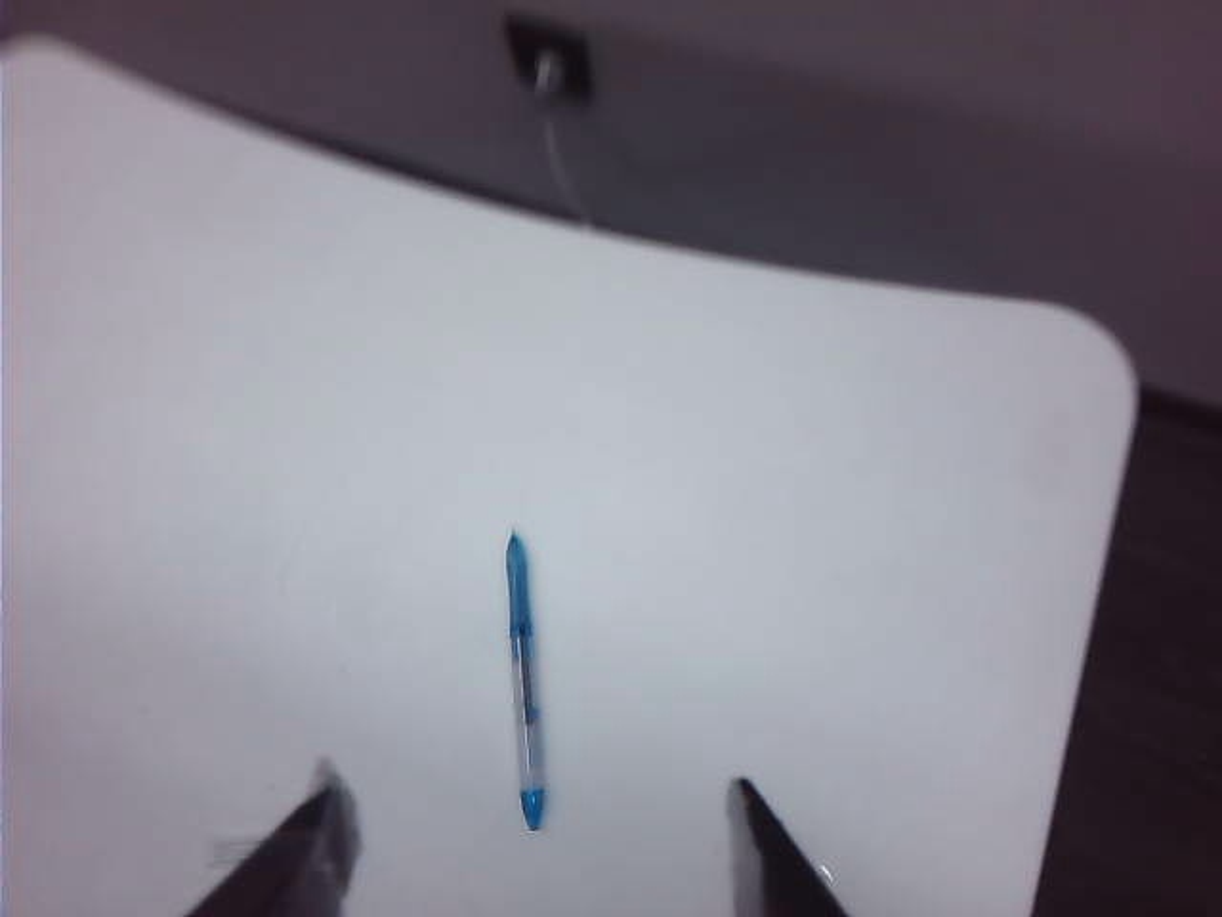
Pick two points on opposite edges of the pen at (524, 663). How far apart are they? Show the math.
Real size ≈ 13.8 cm
Opposite edges: (516, 535), (535, 829)
Apparent size = sqrt((535 - 516)^2 + (829 - 535)^2) = 295 px
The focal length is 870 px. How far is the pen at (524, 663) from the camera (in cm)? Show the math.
Depth = focal length * real size / apparent size = 870 * 13.8 / 295 = 40.7 cm
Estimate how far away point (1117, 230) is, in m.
0.82
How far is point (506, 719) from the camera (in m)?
0.42
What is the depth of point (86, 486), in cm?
47.2
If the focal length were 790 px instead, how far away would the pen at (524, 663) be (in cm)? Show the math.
Depth = focal length * real size / apparent size = 790 * 13.8 / 295 = 37.0 cm
